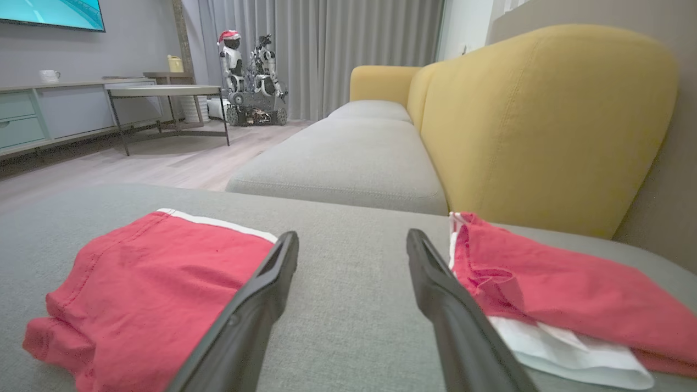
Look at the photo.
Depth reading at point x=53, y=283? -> 25.0 centimetres
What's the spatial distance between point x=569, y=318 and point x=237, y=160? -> 205.9 centimetres
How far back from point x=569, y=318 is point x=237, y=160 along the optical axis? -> 178.2 centimetres
